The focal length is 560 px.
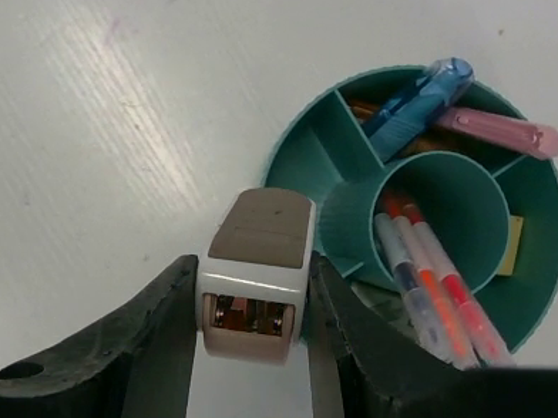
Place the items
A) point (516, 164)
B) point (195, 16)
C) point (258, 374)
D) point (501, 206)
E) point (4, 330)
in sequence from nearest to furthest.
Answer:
point (258, 374) → point (501, 206) → point (516, 164) → point (4, 330) → point (195, 16)

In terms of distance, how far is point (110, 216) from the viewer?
0.326 meters

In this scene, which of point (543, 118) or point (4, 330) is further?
point (543, 118)

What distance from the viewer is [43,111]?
32.2 cm

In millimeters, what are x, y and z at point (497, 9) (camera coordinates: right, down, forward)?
(144, -132, 364)

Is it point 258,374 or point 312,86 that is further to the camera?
point 312,86

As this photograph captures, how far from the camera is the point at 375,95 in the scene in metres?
0.286

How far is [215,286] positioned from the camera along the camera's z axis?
11.7 cm

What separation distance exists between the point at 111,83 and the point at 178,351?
27.6cm

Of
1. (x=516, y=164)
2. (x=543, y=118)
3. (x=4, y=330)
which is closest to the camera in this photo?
(x=516, y=164)

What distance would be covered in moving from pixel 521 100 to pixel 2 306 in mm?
345

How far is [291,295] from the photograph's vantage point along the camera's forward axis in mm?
124

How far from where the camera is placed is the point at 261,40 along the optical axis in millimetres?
341

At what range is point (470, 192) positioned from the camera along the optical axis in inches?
9.70

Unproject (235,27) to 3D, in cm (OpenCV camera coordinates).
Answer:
(-2.7, -11.1, 33.9)

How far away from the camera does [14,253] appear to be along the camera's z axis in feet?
1.043

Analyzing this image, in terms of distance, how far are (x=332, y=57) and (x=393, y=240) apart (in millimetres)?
153

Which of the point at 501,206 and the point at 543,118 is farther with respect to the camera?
the point at 543,118

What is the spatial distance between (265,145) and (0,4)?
0.176 metres

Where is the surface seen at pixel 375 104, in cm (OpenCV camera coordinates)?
(5.1, -5.6, 29.9)

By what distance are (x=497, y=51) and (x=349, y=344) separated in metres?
0.332

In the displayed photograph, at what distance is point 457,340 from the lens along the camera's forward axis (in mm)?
190
